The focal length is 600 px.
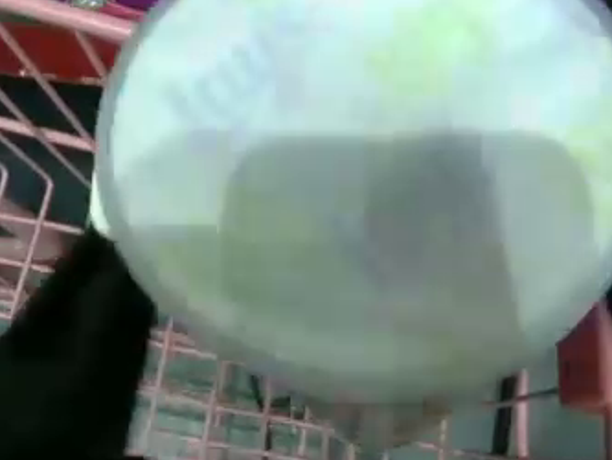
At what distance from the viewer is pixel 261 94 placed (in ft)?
0.271

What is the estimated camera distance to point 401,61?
82mm

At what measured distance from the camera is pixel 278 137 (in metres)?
0.080

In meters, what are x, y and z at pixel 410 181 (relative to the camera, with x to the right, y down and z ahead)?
(0.014, -0.006, 0.079)

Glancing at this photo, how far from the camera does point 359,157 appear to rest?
7.8 cm

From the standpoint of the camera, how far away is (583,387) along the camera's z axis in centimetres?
16.0

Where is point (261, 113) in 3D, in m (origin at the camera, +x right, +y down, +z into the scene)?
(-0.006, -0.016, 0.082)

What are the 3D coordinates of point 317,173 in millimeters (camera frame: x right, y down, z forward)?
(2, -7, 79)

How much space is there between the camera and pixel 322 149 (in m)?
0.079

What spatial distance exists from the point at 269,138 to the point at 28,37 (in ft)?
1.330

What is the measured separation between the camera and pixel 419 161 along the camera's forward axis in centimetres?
7.9

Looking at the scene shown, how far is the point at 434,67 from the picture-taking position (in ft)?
0.267

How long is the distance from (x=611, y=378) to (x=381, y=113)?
117 mm

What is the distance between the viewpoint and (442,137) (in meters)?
0.079
